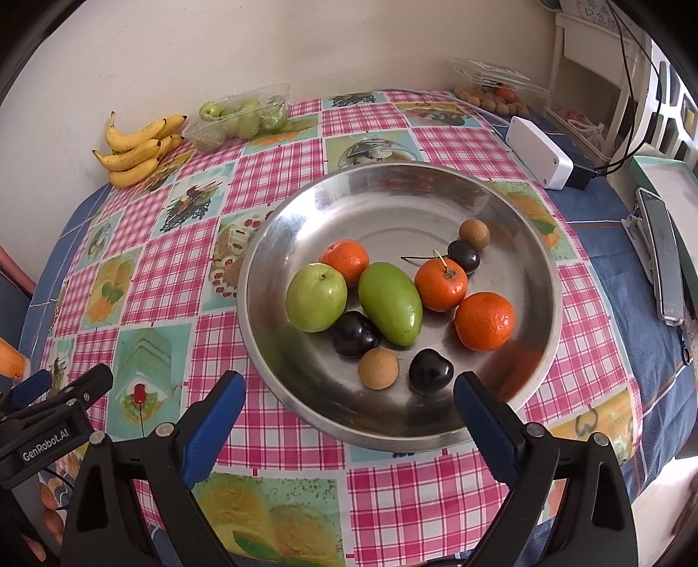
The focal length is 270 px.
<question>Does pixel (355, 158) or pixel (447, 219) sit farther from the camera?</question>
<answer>pixel (355, 158)</answer>
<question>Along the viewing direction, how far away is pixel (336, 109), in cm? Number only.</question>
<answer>37.1</answer>
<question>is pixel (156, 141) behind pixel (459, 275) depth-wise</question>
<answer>yes</answer>
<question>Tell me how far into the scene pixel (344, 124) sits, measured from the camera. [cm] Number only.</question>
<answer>32.4</answer>
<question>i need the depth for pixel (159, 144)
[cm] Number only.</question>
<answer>34.4</answer>
